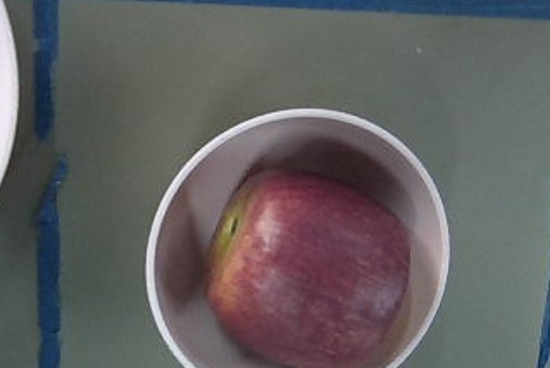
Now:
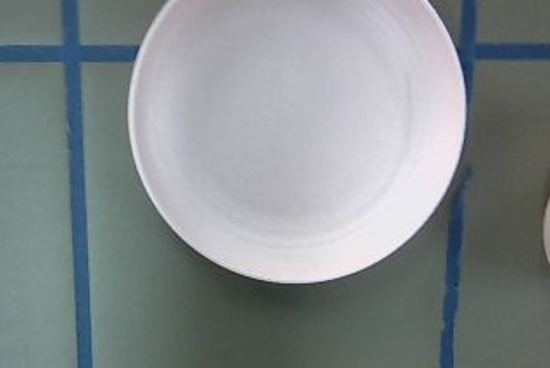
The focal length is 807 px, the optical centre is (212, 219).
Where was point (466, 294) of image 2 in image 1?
[72, 343]
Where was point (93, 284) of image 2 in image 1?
out of view
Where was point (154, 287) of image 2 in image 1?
out of view
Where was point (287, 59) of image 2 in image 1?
out of view
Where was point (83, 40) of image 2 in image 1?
out of view
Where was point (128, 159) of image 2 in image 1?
out of view
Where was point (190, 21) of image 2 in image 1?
out of view
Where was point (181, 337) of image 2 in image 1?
out of view
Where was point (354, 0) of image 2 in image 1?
out of view
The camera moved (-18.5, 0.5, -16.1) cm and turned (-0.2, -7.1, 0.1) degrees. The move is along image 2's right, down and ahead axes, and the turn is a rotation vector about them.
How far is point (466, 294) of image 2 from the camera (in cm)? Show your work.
Match in image 1: (72, 343)
Lens distortion: small
Without the rotation = (72, 343) rotated by (0.2, 7.1, -0.1) degrees = (174, 339)
Parallax in x = 174 - 466 = -292 px
Pixels from centre = 174 - 212 = -38 px
Depth = (focal length × move right - pixels from centre × move ahead) / parallax = (807 × (-18.5) - (-38) × (-16.1)) / (-292) = (-14929.5 - 611.8) / (-292) = -15541.3 / (-292) = 53.2 cm
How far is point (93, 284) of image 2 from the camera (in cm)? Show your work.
Match in image 1: out of view, so can't triangulate
Estimated depth ≈ 51.7 cm
